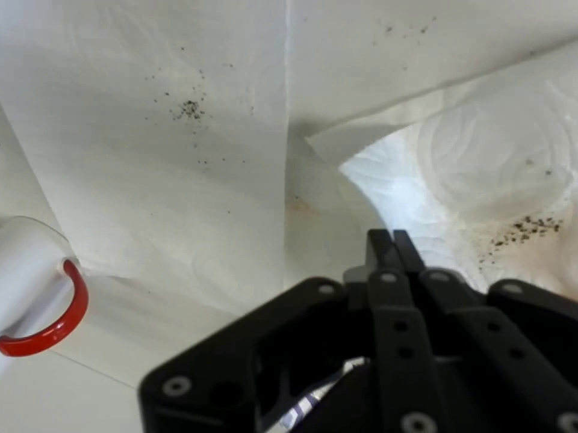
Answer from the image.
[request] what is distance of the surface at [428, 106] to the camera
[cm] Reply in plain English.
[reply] The surface at [428, 106] sits 18.2 centimetres from the camera.
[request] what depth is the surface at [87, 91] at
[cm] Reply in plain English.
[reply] The distance between the lens and the surface at [87, 91] is 24.7 centimetres.
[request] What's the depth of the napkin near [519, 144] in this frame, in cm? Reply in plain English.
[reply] The image puts the napkin near [519, 144] at a depth of 17.5 centimetres.
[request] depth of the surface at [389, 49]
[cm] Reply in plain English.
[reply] The distance between the camera and the surface at [389, 49] comes out to 17.3 centimetres.
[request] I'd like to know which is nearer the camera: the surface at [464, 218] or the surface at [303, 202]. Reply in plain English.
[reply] Measured from the camera, the closer of the surface at [464, 218] and the surface at [303, 202] is the surface at [464, 218].
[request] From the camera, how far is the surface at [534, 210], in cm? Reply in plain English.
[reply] The surface at [534, 210] has a depth from the camera of 19.2 centimetres.
